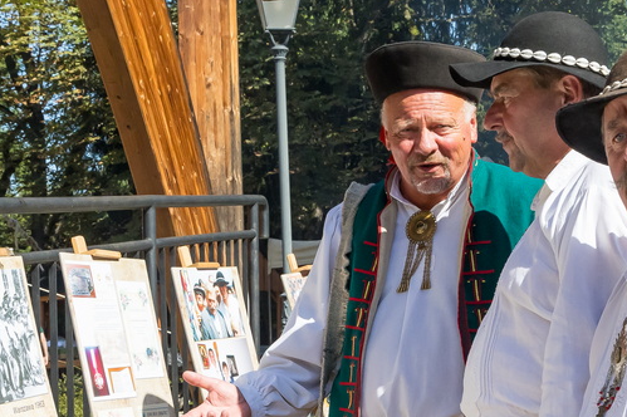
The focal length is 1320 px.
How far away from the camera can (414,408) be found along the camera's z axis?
310 centimetres

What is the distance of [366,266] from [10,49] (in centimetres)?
2417

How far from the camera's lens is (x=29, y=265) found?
3471mm

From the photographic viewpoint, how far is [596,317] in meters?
2.36

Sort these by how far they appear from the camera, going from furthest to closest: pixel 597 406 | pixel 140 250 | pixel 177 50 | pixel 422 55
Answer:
pixel 177 50
pixel 140 250
pixel 422 55
pixel 597 406

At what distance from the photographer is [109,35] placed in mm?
4841

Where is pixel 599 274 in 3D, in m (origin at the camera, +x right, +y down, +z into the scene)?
(0.53, 0.12, 2.41)

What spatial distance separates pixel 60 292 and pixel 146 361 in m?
3.11

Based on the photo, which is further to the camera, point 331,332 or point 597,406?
point 331,332

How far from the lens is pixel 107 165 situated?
27811 millimetres

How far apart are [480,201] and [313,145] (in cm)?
2614

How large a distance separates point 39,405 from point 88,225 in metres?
26.0

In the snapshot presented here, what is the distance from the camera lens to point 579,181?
263 centimetres

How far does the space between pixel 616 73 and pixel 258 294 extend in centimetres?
368

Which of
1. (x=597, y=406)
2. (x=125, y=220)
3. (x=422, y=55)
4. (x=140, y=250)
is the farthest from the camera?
(x=125, y=220)

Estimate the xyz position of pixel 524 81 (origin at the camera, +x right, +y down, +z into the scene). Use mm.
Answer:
(476, -287, 2972)

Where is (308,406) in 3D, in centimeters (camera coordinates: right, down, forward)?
(-1, 52, 343)

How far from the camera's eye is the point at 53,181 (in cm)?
2814

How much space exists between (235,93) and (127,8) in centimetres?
142

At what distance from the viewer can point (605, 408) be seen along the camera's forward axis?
2064 mm

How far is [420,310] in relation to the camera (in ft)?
10.5

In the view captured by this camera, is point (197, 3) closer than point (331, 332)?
No
